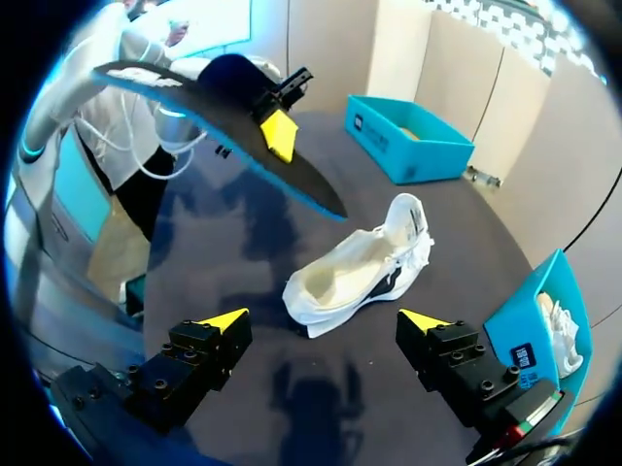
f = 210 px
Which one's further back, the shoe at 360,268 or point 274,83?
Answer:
The shoe at 360,268.
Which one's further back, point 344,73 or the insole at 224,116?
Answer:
Point 344,73.
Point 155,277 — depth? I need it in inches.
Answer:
About 12.5in.
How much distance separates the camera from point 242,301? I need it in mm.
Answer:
About 315mm.
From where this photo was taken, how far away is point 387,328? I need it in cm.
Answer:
About 30.1cm.
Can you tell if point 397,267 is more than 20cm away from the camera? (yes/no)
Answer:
Yes.
